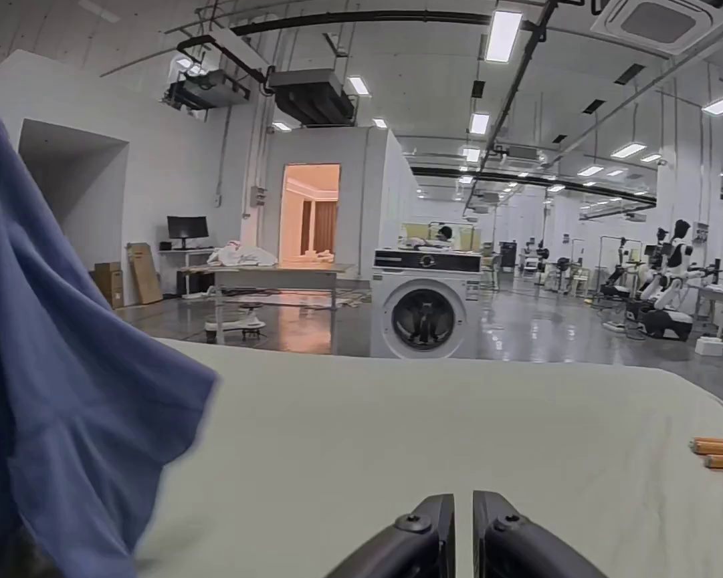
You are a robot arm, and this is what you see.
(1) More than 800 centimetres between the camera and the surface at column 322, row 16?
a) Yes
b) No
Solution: b) No
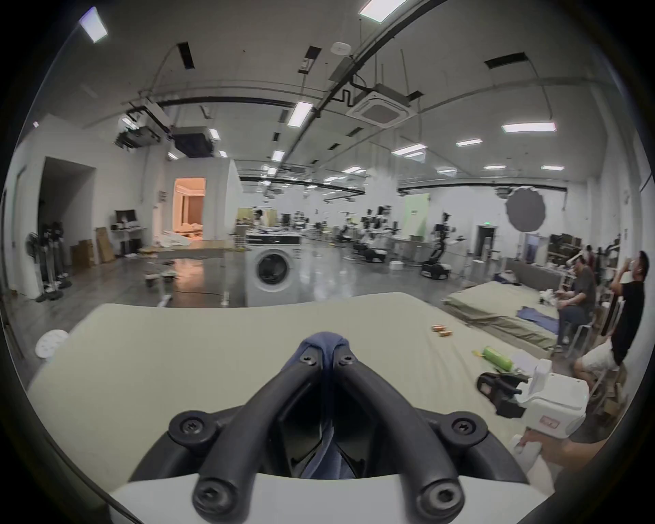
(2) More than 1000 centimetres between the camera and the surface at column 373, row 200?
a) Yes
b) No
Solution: b) No
